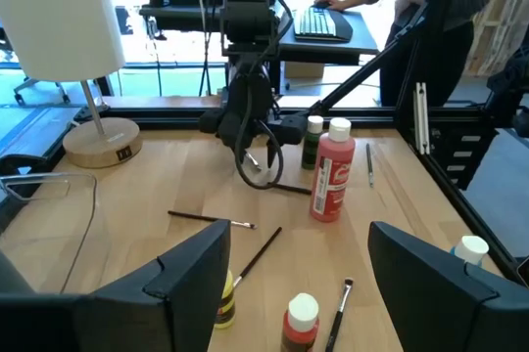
Which way would a fan aimed from the yellow bottle located at (223, 323) at the cap located at (339, 123) push the air, left or right as seen by the camera?

right

When shrinking the frame from the right edge only, which survives the crop longest, the yellow bottle located at (223, 323) or the red bottle located at (337, 145)?

the yellow bottle

A caption banner slides in from one edge of the photo. From which edge, top or bottom, must it come to cover the yellow bottle located at (223, 323) before the red bottle located at (337, 145)?

bottom

